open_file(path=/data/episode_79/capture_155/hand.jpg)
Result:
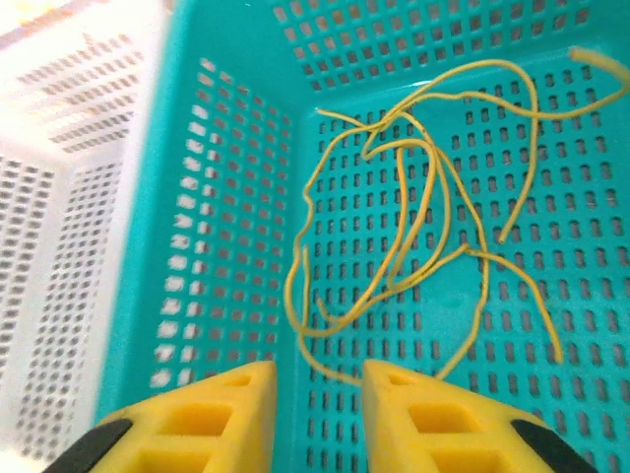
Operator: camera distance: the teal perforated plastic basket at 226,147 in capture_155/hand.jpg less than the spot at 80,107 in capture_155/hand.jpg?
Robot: Yep
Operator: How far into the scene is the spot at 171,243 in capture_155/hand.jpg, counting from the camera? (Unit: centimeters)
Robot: 18.5 cm
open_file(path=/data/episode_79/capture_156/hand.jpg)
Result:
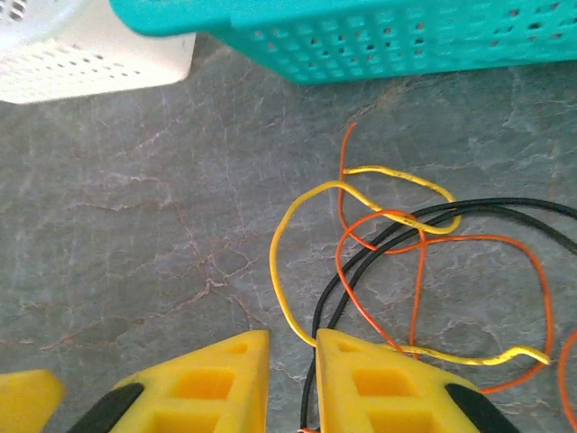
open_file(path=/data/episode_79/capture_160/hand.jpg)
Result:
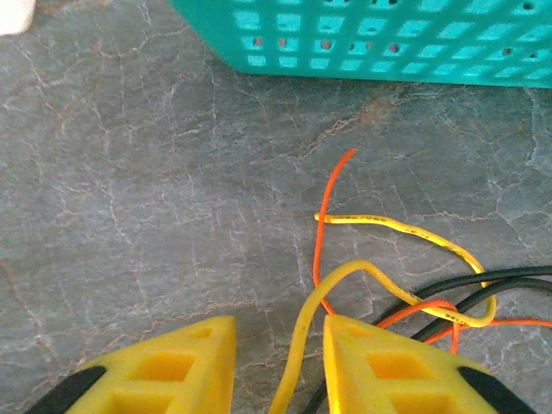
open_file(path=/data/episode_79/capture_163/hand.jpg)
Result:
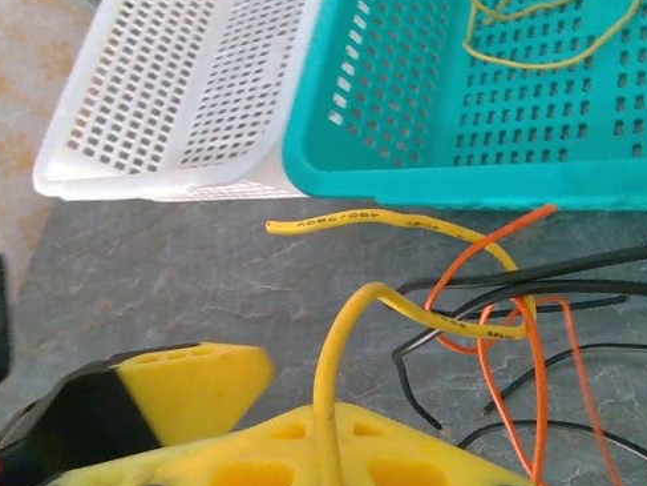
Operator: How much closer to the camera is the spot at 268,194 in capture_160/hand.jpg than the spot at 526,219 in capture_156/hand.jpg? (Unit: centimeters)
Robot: 3.2 cm
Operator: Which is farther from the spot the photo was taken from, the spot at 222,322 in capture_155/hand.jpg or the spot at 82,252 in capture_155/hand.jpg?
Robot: The spot at 82,252 in capture_155/hand.jpg
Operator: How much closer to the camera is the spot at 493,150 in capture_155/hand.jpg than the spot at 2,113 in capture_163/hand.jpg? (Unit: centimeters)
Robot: 40.9 cm
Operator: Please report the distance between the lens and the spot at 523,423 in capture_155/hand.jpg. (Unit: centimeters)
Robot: 6.2 cm
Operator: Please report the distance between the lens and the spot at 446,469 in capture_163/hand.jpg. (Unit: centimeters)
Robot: 6.8 cm
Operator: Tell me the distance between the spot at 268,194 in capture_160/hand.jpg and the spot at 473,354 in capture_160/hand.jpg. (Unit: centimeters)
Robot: 9.0 cm
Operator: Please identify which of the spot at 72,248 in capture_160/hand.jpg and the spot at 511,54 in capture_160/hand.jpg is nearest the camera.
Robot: The spot at 511,54 in capture_160/hand.jpg
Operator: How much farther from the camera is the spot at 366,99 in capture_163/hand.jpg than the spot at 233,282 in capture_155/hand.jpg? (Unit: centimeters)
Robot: 8.3 cm
